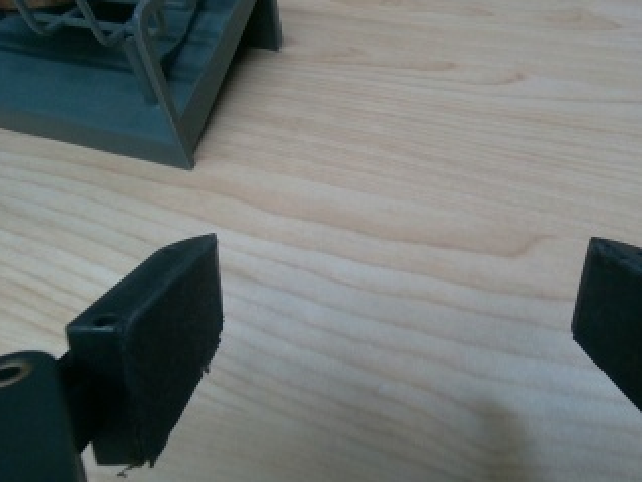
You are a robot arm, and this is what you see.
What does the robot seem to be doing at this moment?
Hovering with an open, empty gripper
Depth estimate for the spot at (630,75), please. Measure in millimetres. No need to be exact.
198
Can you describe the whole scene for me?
Two black gripper fingers are spread apart above a pale wood-grain surface. In the upper left corner is part of a dark grey rack with a tray and wire bars. The surface between the fingers is empty.
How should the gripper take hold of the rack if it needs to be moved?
Grip it firmly by an edge and keep it level
Estimate depth: the spot at (391,61). Measure in millimetres. No need to be exact.
218
Tell me the distance between the camera and the rack near (169,110). Measure in millimetres. No need to be exact.
159
What's the as-the-crow-flies distance from the spot at (391,61) to the rack near (169,110) in millimetres? No need to be exact.
115
